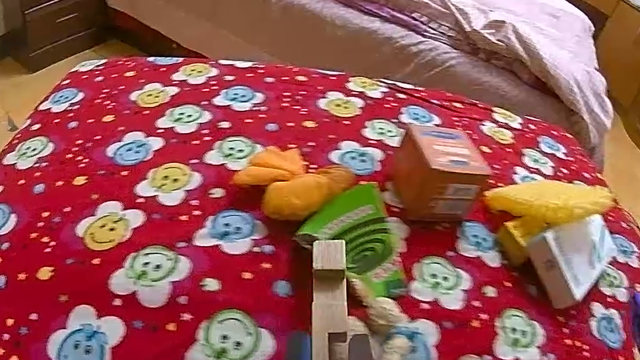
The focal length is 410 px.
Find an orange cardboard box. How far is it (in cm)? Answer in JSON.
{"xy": [441, 171], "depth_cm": 23.1}
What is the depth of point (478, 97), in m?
0.833
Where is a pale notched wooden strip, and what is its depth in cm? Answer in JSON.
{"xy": [326, 333], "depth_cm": 11.8}
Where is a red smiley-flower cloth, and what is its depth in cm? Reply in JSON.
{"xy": [74, 266], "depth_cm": 18.6}
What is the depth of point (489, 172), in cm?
24.2
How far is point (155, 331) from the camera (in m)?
0.177
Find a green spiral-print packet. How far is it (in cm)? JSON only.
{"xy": [359, 233], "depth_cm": 22.5}
